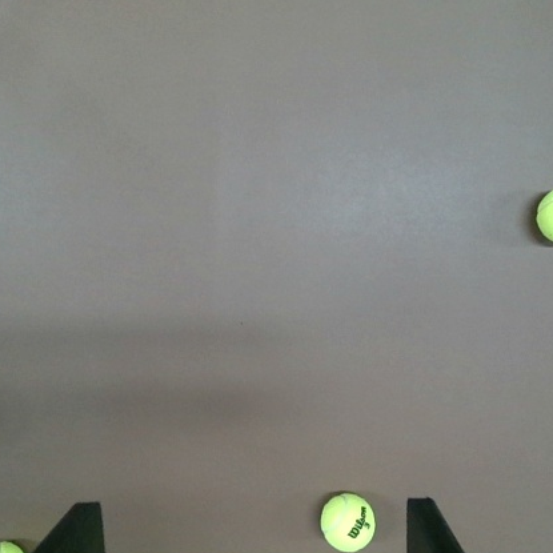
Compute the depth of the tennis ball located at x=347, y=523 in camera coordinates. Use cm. 62.1 centimeters.
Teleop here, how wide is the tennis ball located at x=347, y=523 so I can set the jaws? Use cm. 6.7 centimeters.
